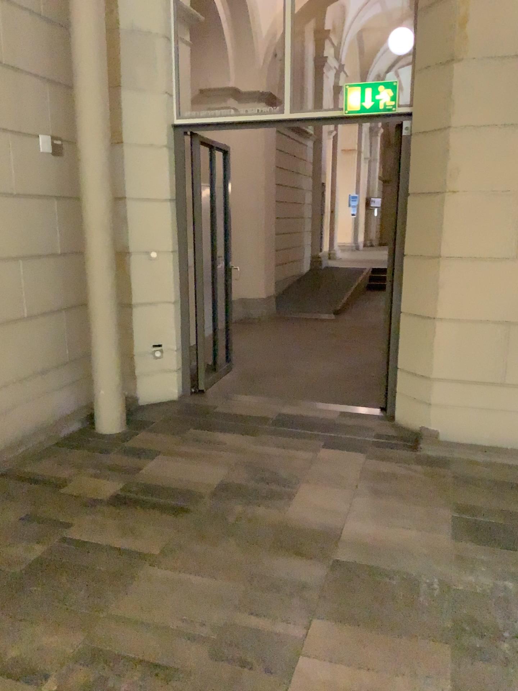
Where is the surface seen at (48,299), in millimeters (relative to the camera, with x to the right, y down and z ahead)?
(-1481, -307, 4023)

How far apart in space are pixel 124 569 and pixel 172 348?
2.32 metres

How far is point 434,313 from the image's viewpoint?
12.4ft

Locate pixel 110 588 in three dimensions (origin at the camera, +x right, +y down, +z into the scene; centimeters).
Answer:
(-61, 100, 234)

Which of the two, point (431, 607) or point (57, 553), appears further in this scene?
point (57, 553)

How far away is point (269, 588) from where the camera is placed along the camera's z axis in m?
2.35

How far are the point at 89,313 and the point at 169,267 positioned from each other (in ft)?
2.36

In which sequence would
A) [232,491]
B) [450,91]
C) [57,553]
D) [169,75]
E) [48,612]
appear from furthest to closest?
[169,75]
[450,91]
[232,491]
[57,553]
[48,612]

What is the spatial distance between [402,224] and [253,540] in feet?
7.94

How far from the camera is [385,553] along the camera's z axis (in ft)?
8.46

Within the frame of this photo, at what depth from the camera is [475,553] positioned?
2576 millimetres

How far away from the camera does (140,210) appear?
4363 millimetres

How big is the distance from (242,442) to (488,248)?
2.02 m

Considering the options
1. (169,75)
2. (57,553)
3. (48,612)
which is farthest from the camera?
(169,75)

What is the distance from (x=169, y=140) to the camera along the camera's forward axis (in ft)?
14.2

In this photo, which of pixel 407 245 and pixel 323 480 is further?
pixel 407 245

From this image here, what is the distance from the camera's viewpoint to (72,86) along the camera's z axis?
4.08 meters

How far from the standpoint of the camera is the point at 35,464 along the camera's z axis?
11.5 ft

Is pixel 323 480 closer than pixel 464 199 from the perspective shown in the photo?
Yes

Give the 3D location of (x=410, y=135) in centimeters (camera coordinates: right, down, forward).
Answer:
(100, -139, 384)

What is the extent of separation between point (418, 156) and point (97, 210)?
212cm

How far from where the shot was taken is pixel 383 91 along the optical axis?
4.01 m

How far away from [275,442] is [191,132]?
2485 mm
